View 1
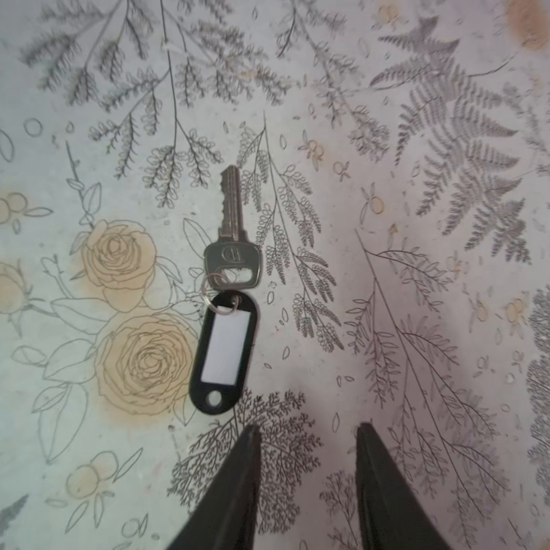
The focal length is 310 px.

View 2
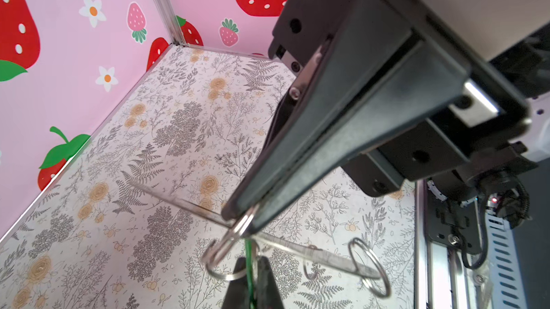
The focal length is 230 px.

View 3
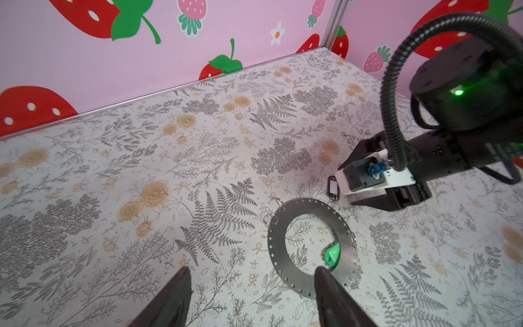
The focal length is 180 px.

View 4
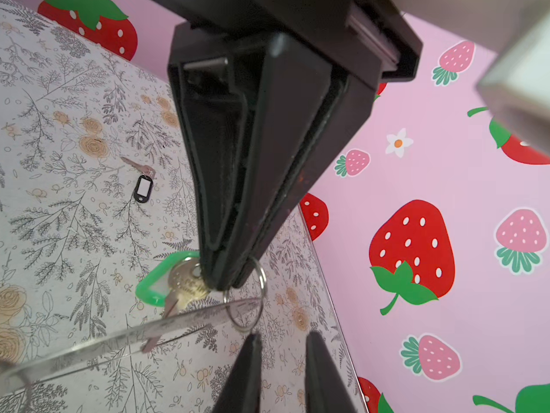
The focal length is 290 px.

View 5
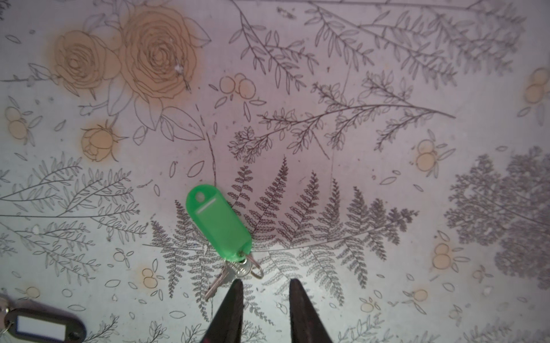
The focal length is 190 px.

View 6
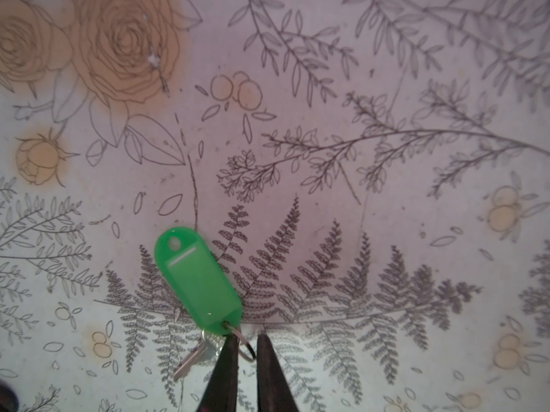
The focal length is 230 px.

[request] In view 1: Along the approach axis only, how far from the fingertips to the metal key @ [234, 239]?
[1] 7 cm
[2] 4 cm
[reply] 1
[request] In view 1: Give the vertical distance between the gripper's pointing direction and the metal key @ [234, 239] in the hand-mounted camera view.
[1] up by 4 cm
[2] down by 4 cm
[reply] 1
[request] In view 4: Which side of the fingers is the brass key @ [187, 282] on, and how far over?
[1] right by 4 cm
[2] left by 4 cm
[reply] 2
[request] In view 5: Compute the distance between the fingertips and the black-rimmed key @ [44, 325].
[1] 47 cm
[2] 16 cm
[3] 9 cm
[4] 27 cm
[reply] 2
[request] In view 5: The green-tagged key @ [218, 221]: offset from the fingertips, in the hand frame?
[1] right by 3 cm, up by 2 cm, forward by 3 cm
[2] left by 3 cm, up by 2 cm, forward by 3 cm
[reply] 2
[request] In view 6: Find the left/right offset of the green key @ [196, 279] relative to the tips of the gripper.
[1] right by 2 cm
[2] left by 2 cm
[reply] 2
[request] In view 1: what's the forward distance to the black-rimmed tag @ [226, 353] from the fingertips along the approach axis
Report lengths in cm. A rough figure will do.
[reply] 4 cm
